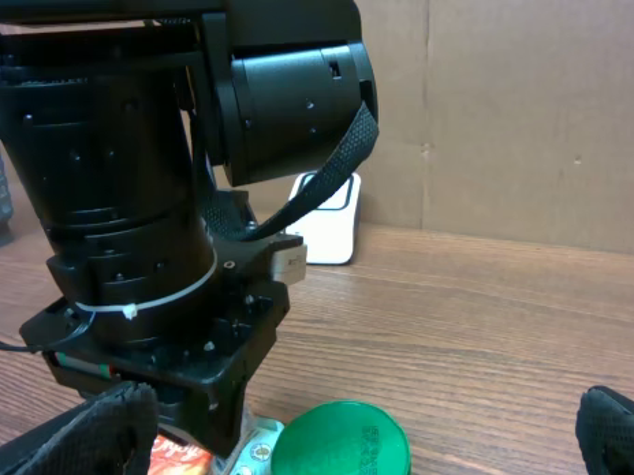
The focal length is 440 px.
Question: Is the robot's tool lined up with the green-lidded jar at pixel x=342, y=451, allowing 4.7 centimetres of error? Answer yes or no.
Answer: No

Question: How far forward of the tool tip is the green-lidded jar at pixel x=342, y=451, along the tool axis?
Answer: Around 7.6 centimetres

